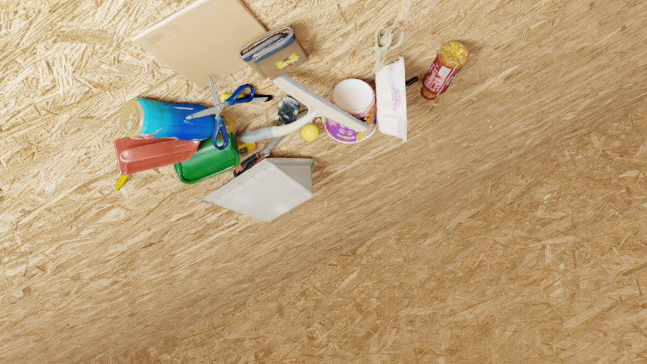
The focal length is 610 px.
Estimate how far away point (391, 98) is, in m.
1.22
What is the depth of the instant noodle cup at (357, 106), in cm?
122.4
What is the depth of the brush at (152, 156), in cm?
107.5
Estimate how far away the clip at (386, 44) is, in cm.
109.0
